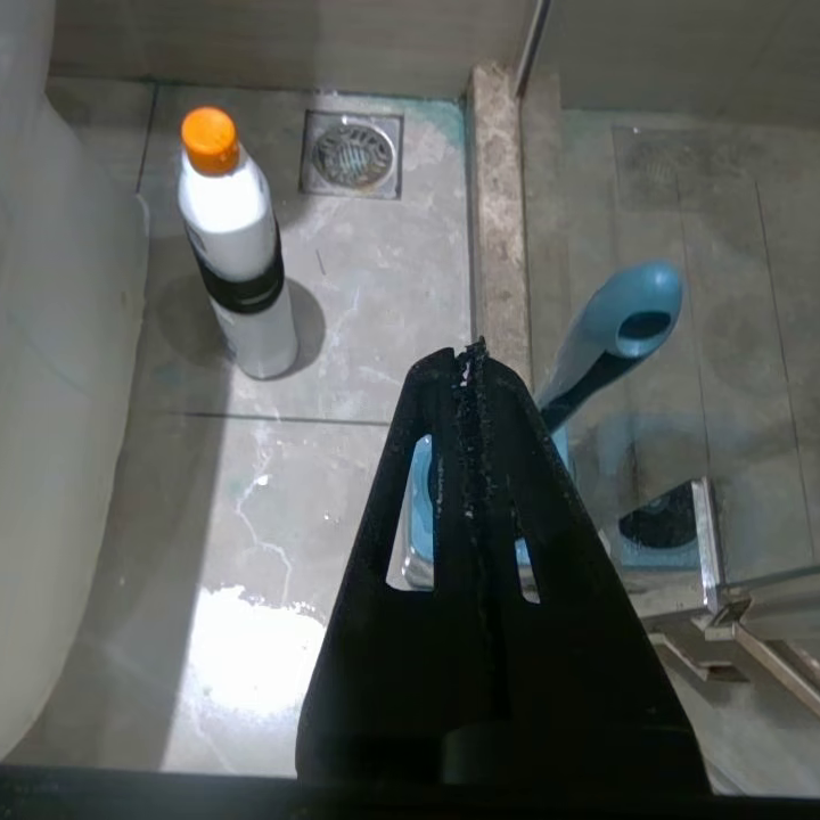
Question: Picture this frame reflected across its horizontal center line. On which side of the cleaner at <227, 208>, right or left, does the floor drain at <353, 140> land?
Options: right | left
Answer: right

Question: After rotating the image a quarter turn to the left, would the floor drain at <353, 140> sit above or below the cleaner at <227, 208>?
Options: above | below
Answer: above

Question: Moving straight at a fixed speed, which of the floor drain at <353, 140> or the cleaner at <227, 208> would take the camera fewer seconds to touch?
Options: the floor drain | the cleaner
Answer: the cleaner

